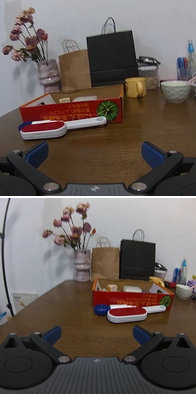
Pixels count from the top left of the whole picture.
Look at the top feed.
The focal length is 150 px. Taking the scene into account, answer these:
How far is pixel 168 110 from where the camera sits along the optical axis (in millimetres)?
439

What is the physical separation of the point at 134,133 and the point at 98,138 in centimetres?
8.6

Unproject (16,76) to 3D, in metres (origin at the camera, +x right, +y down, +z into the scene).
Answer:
(-0.646, -0.180, 1.066)

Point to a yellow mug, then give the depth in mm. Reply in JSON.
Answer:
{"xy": [135, 87], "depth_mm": 639}

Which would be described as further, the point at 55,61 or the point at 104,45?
the point at 55,61

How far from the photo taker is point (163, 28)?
0.754 m

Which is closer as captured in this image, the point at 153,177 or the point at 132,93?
the point at 153,177

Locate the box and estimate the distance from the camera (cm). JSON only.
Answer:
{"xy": [73, 111], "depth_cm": 41.5}

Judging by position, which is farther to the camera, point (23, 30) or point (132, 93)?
point (23, 30)

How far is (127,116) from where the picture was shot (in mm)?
448

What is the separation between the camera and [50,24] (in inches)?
35.47

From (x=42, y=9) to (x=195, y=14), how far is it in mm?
1013

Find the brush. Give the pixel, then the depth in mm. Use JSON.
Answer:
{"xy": [47, 130], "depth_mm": 352}

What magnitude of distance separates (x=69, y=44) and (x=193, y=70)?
76.6 centimetres

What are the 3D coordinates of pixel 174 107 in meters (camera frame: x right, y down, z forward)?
(0.259, 0.029, 0.461)

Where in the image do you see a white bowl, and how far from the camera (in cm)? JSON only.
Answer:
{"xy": [175, 91], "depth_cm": 47.3}

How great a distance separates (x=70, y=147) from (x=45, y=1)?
1025 millimetres

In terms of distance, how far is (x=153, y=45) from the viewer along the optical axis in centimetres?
79.7

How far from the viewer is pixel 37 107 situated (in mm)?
432

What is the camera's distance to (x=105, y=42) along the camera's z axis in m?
0.758

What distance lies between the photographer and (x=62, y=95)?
655 mm
